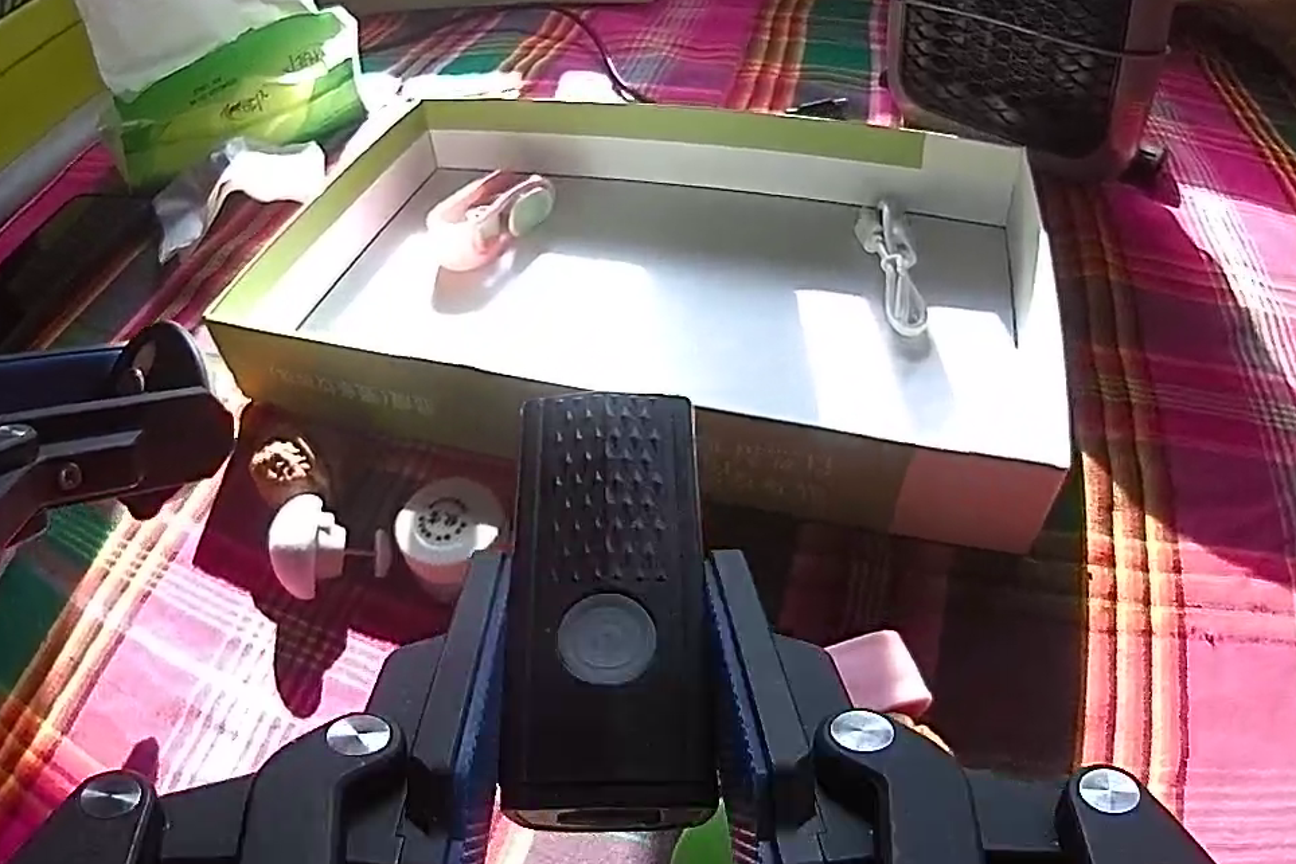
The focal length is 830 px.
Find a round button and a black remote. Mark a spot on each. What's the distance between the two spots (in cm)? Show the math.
Round button: pixel (606, 633), depth ~ 10.4 cm
Black remote: pixel (606, 731), depth ~ 9.7 cm
Gap across the image ~ 1.1 cm
Depth gap = 10.4 - 9.7 = 0.7 cm
Distance = sqrt(gap across the image**2 + depth gap**2) = sqrt(1.1**2 + 0.7**2) = 1.3 cm
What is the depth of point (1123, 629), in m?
0.167
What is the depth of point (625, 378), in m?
0.247
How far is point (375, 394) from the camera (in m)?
0.226
